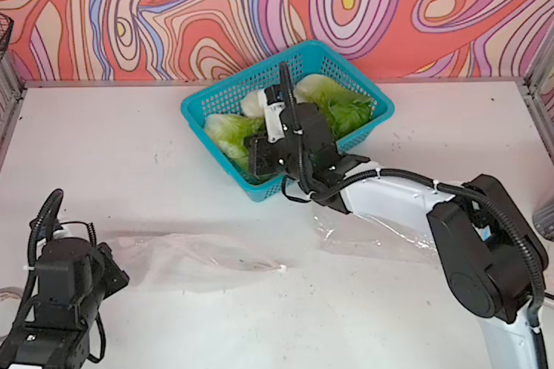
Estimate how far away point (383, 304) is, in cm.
90.5
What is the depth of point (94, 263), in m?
0.752
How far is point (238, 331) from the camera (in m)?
0.885
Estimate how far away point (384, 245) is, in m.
0.937
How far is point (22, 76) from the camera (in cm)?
124.4
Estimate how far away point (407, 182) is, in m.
0.659
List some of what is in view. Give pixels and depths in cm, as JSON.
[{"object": "small perforated bag with cabbage", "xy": [192, 261], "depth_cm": 75.6}]
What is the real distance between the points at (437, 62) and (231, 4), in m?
0.488
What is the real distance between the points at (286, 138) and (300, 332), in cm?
32.3
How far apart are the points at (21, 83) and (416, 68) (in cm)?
90.1
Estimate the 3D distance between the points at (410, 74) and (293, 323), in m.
0.651
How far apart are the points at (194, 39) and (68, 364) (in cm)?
74.6
